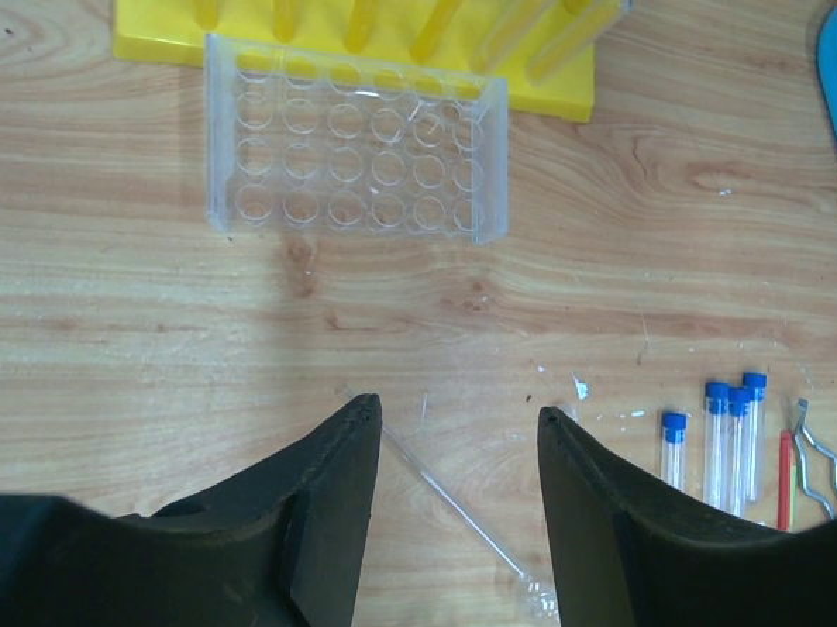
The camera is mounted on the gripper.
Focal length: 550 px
If an object at the centre and the test tube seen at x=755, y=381 were listed from right to left, would the test tube be listed before or after the centre object?
Answer:
before
If the image were cropped to keep only x < width / 2, would the test tube be cut out?
Answer:
yes
